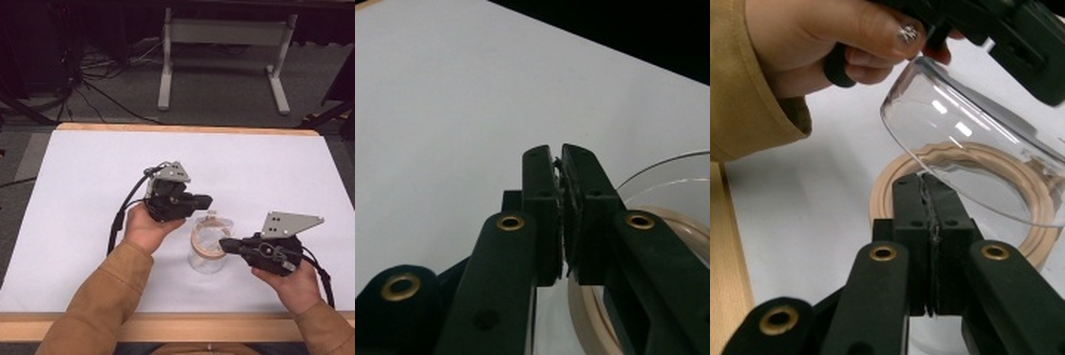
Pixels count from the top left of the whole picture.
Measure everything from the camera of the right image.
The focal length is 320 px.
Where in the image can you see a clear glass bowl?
(981, 148)

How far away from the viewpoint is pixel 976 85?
1.193 feet

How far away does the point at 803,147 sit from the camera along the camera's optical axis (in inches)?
12.18

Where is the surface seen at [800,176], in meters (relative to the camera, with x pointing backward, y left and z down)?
(-0.283, 0.076, -0.001)

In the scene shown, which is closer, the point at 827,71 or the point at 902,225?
the point at 902,225

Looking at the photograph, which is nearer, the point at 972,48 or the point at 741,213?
the point at 741,213

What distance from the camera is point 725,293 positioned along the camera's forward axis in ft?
0.726

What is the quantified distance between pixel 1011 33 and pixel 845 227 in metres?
0.171

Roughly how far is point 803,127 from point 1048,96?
171mm

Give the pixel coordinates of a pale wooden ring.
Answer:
(1030, 194)

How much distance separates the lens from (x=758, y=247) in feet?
0.774

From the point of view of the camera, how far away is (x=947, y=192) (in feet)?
0.306

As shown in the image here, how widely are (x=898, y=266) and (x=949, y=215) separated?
22 mm

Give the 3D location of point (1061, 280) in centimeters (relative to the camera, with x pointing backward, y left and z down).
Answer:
(-20.5, -11.2, 6.6)

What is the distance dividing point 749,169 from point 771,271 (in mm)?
111

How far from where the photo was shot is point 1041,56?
0.126 m

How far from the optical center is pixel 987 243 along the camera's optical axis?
7.1 centimetres

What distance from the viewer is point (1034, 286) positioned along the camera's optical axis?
5.8 cm

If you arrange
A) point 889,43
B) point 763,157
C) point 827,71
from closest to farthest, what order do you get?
1. point 889,43
2. point 827,71
3. point 763,157
